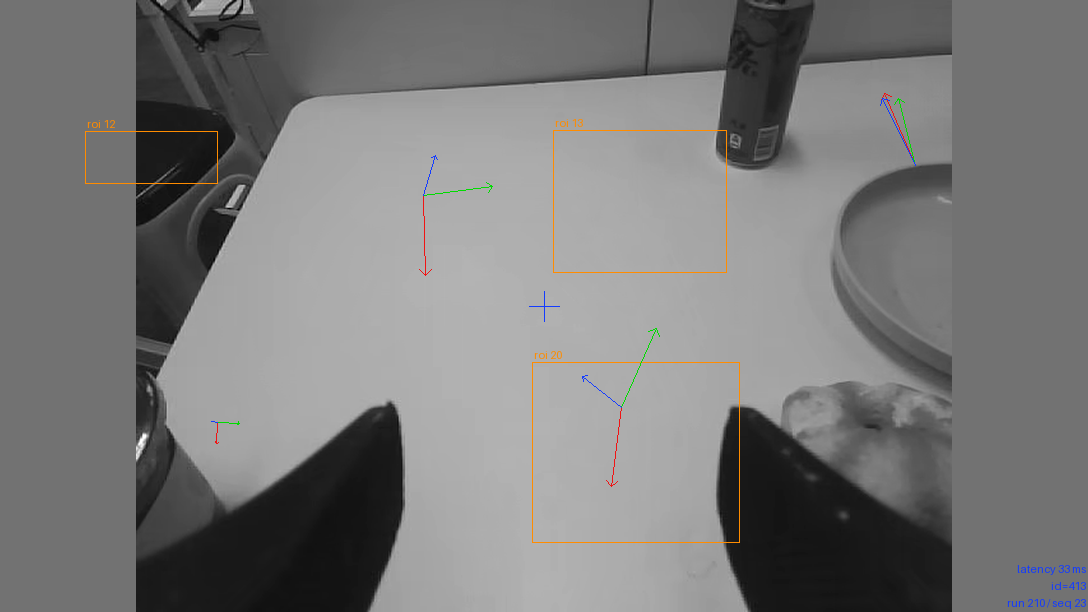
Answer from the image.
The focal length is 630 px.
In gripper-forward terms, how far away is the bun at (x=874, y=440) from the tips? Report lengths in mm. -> 147 mm.
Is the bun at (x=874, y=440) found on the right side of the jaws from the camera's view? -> Yes.
